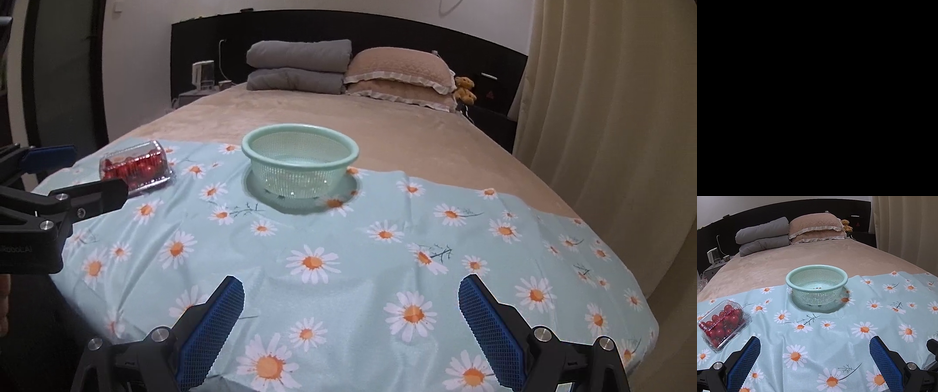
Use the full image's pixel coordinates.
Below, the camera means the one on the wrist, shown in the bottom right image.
point x=831, y=318 camera distance - 384 millimetres
the daisy-print cloth seen at x=836, y=338 observed depth - 313 millimetres
the bed seen at x=815, y=259 ↔ point x=755, y=374 distance - 742 millimetres
